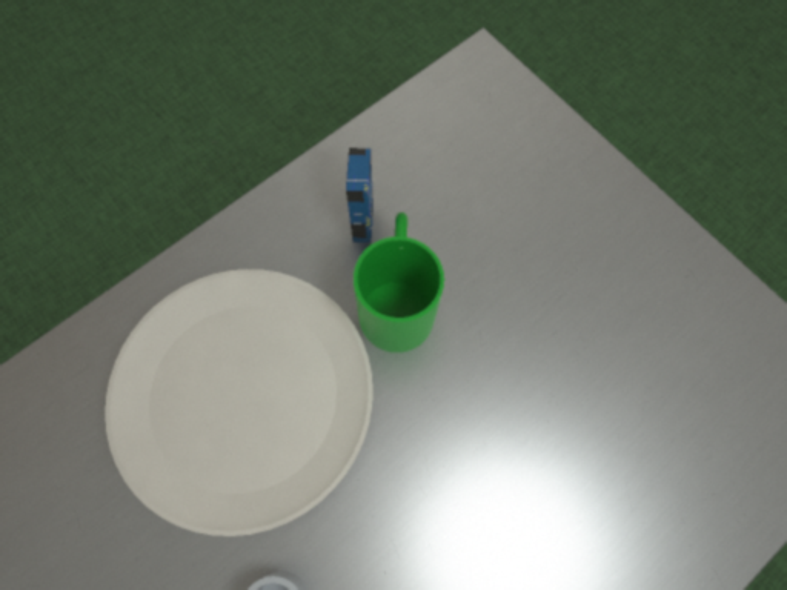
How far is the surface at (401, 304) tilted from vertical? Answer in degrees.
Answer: 90
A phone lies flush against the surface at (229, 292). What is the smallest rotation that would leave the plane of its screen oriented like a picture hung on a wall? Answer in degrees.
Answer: 69
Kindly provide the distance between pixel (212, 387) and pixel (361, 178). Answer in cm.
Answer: 21.0
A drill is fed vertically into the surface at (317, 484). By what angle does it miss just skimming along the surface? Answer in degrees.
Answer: 65
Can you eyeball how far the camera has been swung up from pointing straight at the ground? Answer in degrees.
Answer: 19
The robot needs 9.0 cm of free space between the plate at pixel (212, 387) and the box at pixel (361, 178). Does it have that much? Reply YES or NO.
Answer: NO
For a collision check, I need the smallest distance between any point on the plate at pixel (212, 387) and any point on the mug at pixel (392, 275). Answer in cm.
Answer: 0.5
